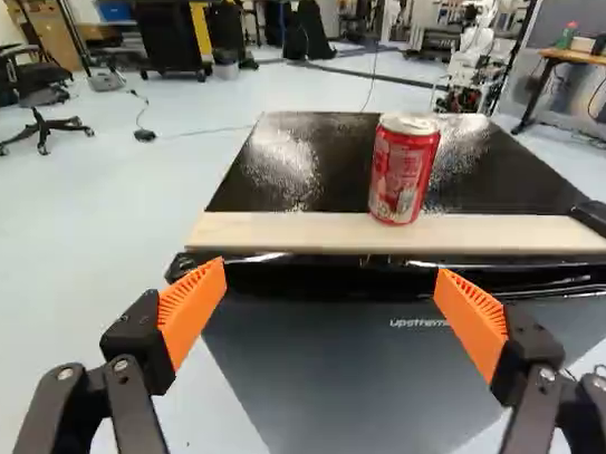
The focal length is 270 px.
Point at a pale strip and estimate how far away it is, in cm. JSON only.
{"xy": [301, 234], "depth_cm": 26.8}
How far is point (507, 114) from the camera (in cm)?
306.8
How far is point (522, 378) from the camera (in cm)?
10.3
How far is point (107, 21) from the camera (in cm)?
392.8
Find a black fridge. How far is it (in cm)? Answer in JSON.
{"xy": [350, 377], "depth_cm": 34.6}
